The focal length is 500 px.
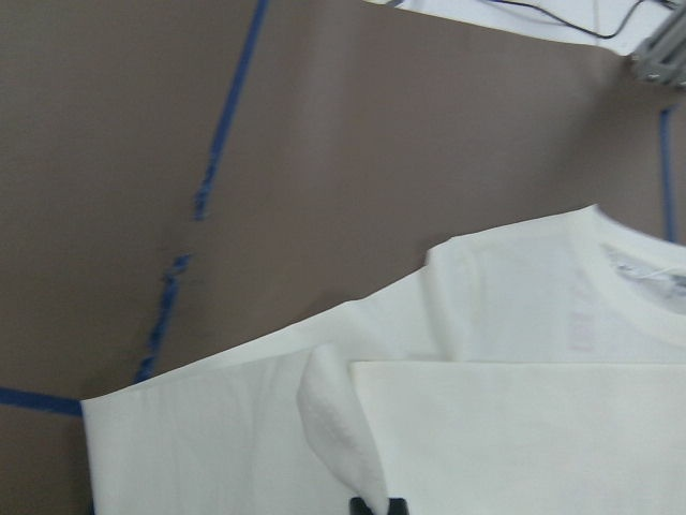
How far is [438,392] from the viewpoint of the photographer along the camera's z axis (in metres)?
0.353

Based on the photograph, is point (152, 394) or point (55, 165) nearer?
point (152, 394)

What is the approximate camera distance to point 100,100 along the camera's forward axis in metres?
0.411

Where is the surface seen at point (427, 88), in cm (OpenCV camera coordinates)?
(7.7, -15.8, 45.9)

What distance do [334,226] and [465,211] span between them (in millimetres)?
112

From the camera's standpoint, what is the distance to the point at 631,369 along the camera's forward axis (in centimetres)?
38.4

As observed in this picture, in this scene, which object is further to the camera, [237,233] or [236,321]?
[237,233]

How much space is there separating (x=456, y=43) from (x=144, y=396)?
1.361 feet

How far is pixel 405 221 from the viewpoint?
406 millimetres

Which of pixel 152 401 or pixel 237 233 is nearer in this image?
pixel 152 401

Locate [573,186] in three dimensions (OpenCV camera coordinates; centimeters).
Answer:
(20.4, -6.6, 44.0)

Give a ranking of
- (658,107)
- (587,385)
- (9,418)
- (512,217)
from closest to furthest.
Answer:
(9,418) → (587,385) → (512,217) → (658,107)

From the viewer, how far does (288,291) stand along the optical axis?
37.2 centimetres

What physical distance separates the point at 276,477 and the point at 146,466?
0.083m

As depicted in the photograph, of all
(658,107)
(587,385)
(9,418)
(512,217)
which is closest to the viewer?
(9,418)

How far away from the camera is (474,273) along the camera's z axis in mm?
397

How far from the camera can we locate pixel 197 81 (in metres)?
0.430

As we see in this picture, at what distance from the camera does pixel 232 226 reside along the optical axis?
0.386m

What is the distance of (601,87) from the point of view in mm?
487

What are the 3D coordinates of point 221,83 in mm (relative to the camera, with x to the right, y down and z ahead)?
(-106, -154, 432)

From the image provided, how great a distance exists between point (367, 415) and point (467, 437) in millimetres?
73

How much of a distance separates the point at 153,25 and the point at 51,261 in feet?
0.761

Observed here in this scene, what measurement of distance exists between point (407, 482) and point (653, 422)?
0.643 ft
